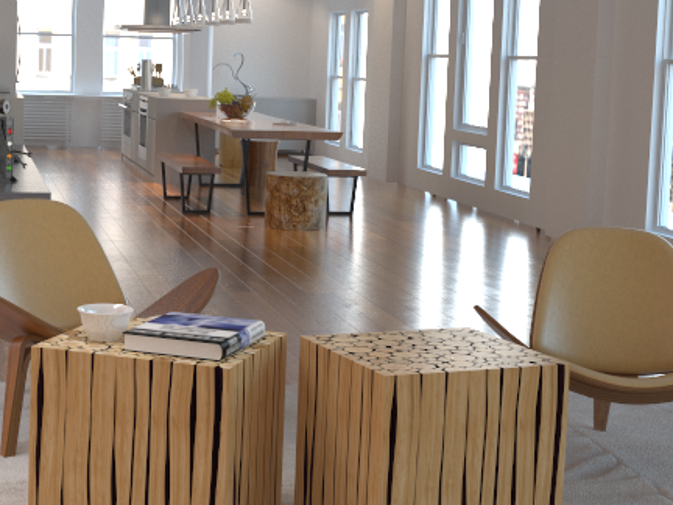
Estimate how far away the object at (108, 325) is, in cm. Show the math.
Endpoints: (77, 311), (133, 311)
True span ≈ 15.1 cm
Apparent span = 133 − 77 = 56 px
Focal length ≈ 1380 px
Depth = focal length × true span ÷ apparent span = 1380 × 15.1 ÷ 56 = 372.1 cm
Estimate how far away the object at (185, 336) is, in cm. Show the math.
Endpoints: (131, 327), (260, 339)
True span ≈ 34.6 cm
Apparent span = √((260 − 131)² + (339 − 327)²) = 130 px
Depth = focal length × true span ÷ apparent span = 1380 × 34.6 ÷ 130 = 367.3 cm
